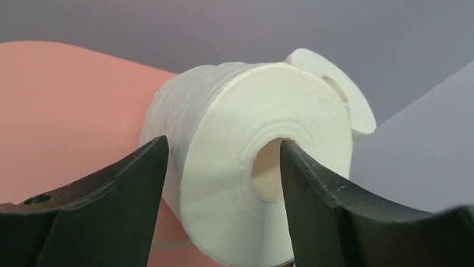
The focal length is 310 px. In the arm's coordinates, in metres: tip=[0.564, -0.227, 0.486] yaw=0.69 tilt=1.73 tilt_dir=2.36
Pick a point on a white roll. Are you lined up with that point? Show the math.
White roll: pixel (224, 115)
Going straight down, the gripper lands at: (223, 145)
Offset right in the picture ≈ -0.009 m
Offset up in the picture ≈ 0.001 m
Picture right, in the arm's axes = (cos(yaw), sin(yaw)) = (cos(0.69), sin(0.69)) = (0.771, 0.637)
Picture up, in the arm's axes = (-sin(yaw), cos(yaw)) = (-0.637, 0.771)
Move = offset right × picture right + offset up × picture up = -0.009 × (0.771, 0.637) + 0.001 × (-0.637, 0.771) = (-0.008, -0.005) m
Goal = tip + move = (0.564, -0.227) + (-0.008, -0.005) = (0.556, -0.232) m
Distance to move = √((-0.008)² + (-0.005)²) = 0.009 m
Lined up (within 0.02 m)? 0.009 < 0.02, so yes
